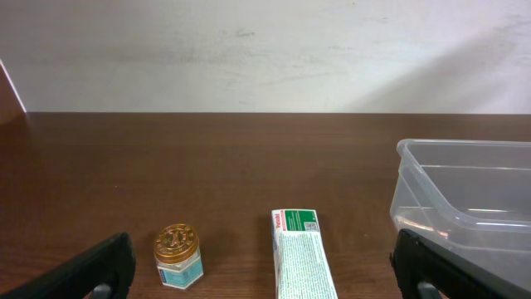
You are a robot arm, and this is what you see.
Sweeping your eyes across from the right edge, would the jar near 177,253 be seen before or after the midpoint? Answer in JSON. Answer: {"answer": "after"}
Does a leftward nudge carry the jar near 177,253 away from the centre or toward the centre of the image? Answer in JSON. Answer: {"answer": "away from the centre"}
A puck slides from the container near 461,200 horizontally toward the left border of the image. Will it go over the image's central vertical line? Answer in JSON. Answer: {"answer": "yes"}
